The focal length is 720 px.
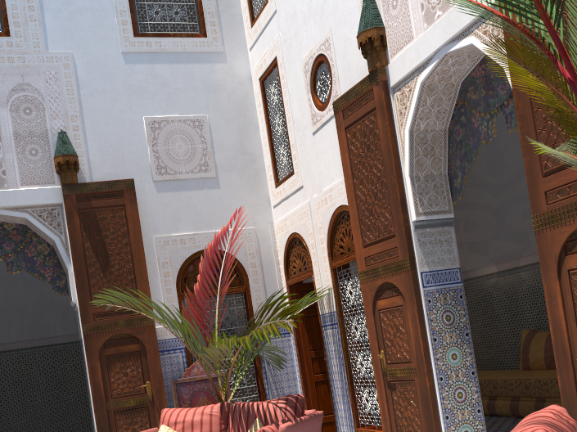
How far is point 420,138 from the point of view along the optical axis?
4282 mm

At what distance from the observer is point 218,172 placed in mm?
6366

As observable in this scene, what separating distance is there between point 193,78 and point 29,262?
6.92 ft

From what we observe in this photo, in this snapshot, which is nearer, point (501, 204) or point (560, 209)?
point (560, 209)

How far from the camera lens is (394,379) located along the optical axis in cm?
439

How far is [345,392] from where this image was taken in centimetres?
527

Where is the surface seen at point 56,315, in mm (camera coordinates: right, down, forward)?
(-2702, 1150, 8243)

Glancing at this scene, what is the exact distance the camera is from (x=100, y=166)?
602 centimetres

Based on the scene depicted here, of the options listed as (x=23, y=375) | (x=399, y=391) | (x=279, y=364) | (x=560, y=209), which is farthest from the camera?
(x=23, y=375)

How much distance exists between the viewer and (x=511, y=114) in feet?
12.6

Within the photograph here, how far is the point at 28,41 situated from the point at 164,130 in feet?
4.16

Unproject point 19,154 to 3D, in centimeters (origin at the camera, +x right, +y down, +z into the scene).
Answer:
(-214, -48, 581)

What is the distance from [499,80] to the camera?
12.8 feet

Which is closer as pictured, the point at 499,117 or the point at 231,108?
the point at 231,108

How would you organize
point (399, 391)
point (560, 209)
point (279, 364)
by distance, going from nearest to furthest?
point (560, 209) < point (399, 391) < point (279, 364)

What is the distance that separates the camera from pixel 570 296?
9.91 ft

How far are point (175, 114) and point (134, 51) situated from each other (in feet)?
2.03

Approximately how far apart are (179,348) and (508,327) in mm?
3320

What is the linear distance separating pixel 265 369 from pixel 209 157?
1.90 meters

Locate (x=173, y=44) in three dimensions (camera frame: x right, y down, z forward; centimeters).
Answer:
(-100, -145, 648)

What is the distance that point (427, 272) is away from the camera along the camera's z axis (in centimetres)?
422

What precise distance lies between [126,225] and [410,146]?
262 centimetres

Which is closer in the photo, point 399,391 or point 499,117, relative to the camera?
point 399,391
